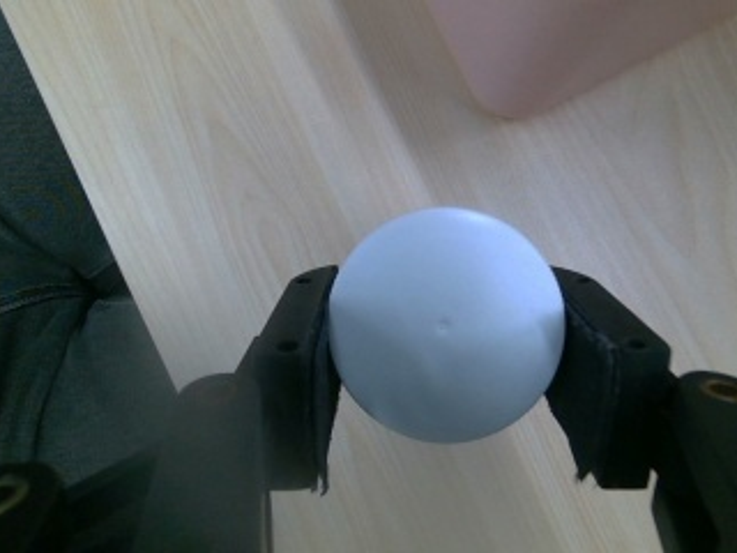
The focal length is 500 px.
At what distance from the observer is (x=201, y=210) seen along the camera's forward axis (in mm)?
238

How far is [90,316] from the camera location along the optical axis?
35.9cm

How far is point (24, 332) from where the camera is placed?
0.330 m

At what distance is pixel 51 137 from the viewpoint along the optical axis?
0.320m

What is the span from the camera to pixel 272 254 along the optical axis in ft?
0.771

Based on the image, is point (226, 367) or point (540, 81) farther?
point (226, 367)

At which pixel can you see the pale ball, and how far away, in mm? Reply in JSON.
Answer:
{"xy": [447, 339], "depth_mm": 81}

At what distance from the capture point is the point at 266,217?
23.4 centimetres

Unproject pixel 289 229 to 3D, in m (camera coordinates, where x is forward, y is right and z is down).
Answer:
(0.233, -0.036, -0.022)

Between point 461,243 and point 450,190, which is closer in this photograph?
point 461,243

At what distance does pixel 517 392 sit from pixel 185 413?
5.1 centimetres

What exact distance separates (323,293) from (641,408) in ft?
0.180

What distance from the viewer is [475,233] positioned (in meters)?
0.085

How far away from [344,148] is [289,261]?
0.057 metres

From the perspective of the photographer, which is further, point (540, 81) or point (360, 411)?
point (360, 411)

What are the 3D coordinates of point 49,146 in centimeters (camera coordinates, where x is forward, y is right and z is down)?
(32.1, -19.9, -8.2)

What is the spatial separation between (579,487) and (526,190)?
13.7 centimetres

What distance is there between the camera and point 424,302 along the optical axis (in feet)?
0.269
